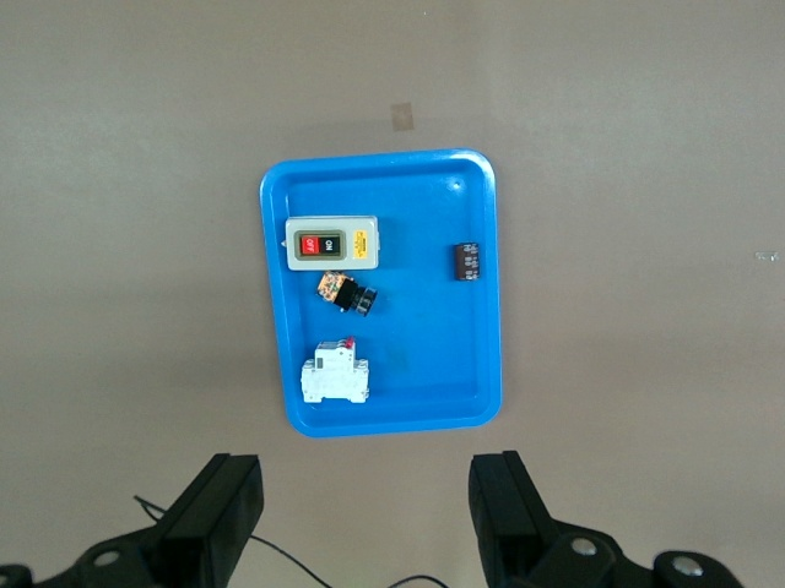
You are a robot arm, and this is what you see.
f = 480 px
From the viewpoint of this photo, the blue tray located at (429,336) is 58.8 cm away.
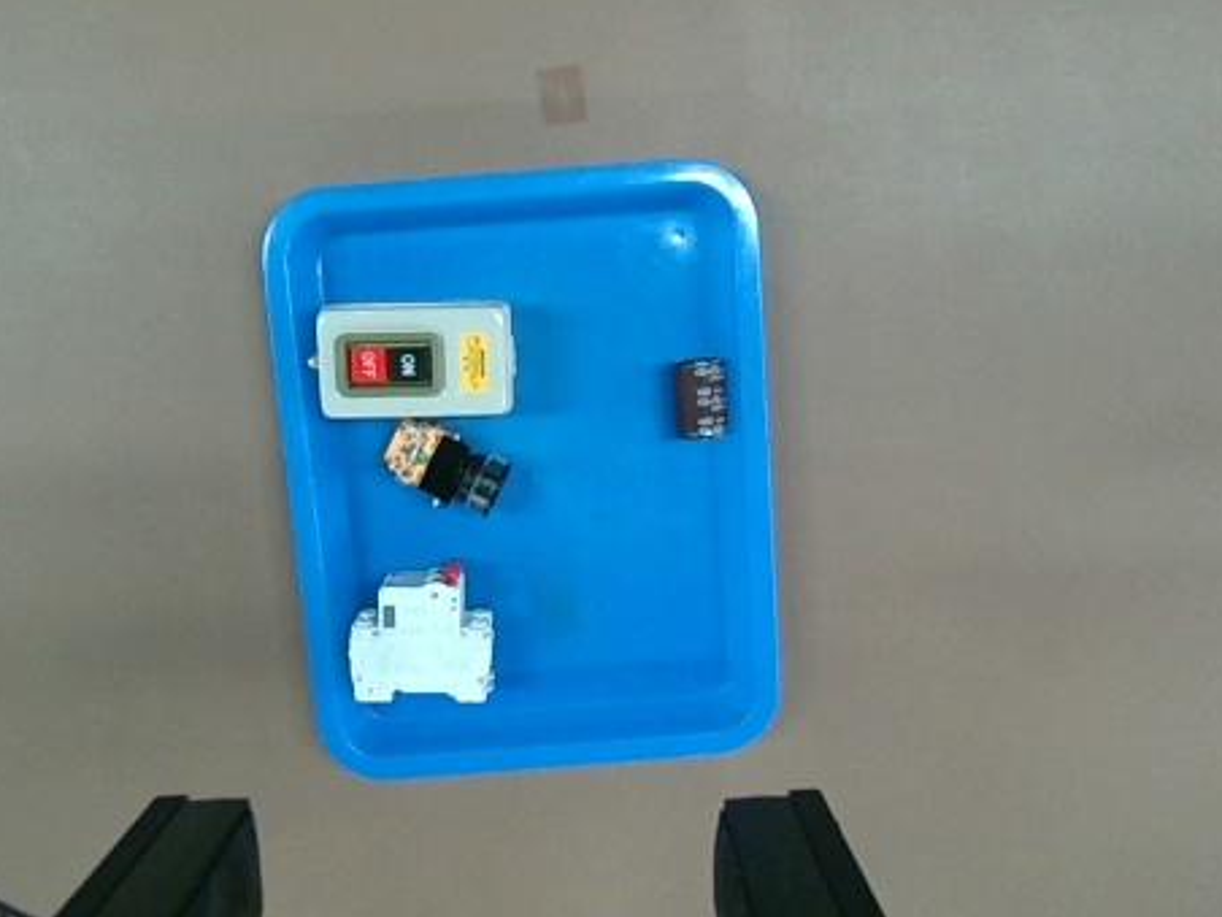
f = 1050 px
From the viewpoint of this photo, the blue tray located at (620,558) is 60.6 cm away.
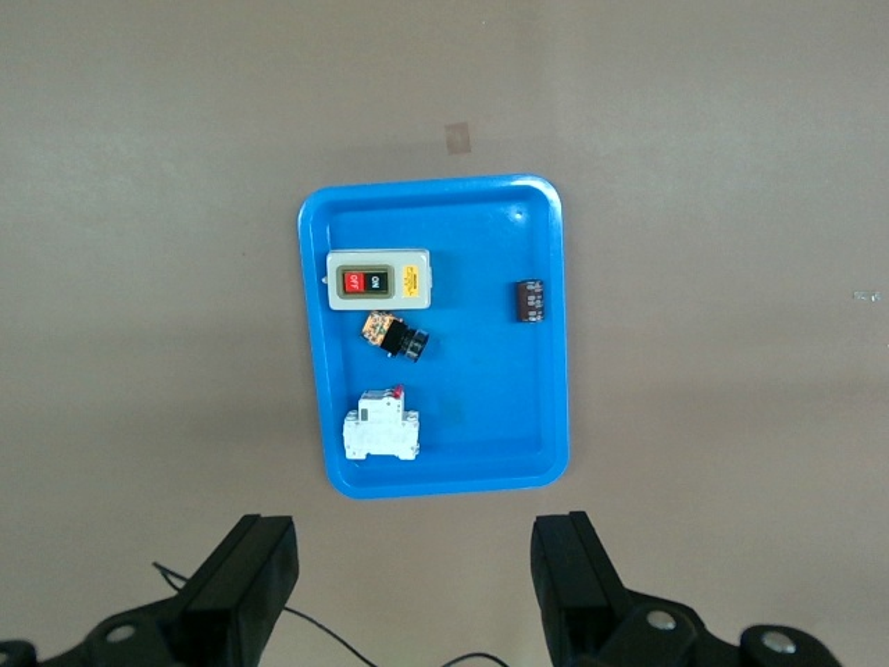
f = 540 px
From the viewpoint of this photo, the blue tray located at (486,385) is 59.2 cm away.
